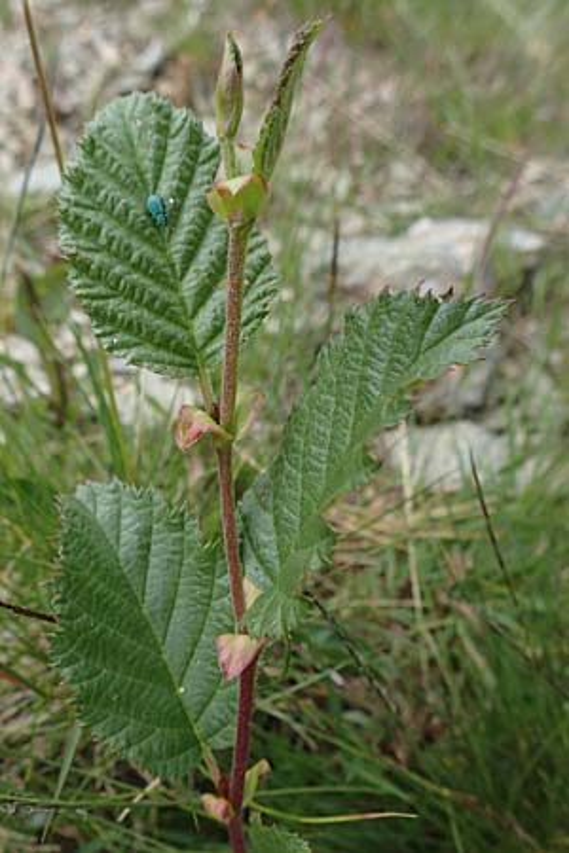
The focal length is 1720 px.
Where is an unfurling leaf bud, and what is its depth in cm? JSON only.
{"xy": [283, 103], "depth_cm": 24.4}
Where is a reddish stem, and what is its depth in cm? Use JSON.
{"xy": [230, 529], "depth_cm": 27.6}
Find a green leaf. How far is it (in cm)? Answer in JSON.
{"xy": [344, 435], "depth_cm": 27.0}
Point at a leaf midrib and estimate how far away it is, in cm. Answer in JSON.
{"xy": [139, 607], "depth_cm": 30.0}
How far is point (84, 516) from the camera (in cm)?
29.8
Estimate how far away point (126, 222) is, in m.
0.292
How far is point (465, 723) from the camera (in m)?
0.394
